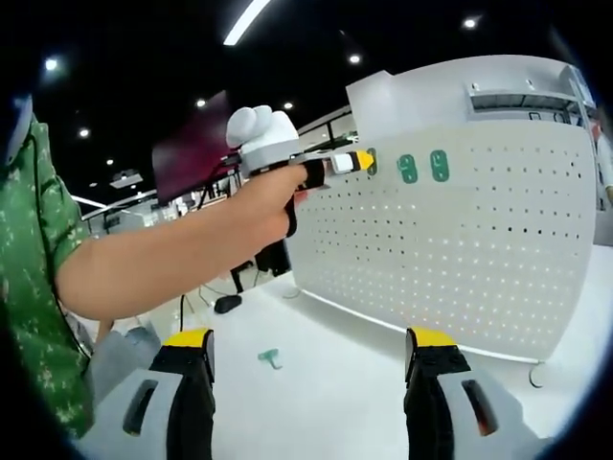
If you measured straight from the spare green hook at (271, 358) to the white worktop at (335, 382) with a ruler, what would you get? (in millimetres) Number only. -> 145
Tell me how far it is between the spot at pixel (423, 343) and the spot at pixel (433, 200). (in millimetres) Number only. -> 237
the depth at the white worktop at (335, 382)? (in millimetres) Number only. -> 277
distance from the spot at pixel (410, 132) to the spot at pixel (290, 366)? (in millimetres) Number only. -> 451
